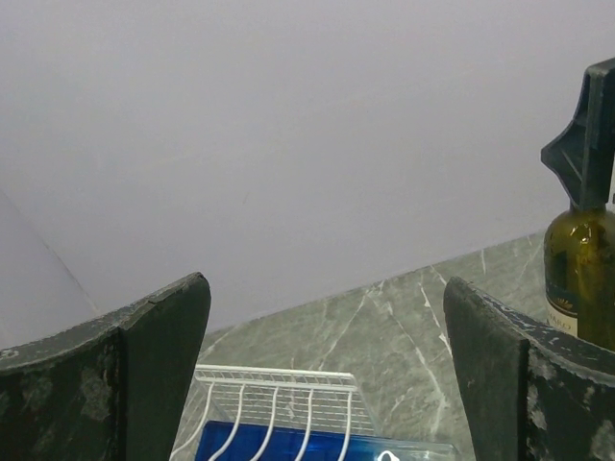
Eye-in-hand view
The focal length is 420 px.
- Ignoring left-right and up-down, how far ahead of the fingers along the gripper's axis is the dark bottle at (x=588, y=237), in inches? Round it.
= 6
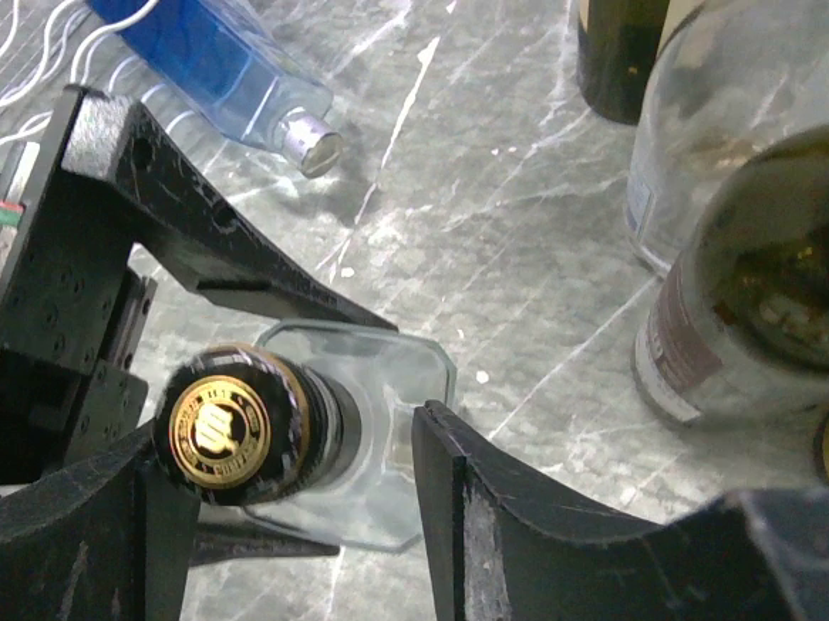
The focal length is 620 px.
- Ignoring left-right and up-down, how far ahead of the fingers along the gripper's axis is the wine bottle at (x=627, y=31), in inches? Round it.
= 9
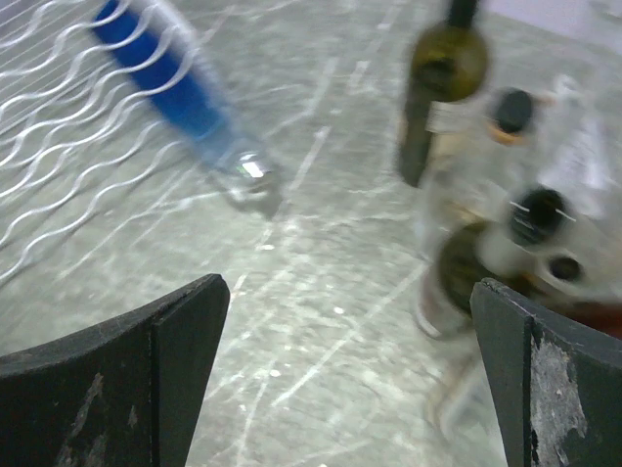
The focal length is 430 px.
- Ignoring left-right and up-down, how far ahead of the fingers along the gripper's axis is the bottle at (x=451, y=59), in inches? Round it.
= 9
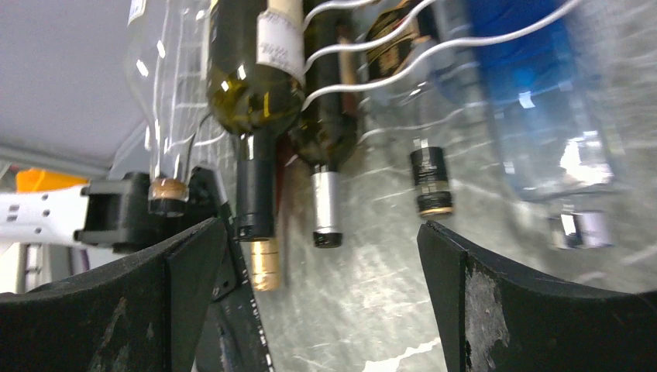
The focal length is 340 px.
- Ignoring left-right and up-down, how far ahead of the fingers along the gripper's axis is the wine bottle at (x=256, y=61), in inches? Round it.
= 5
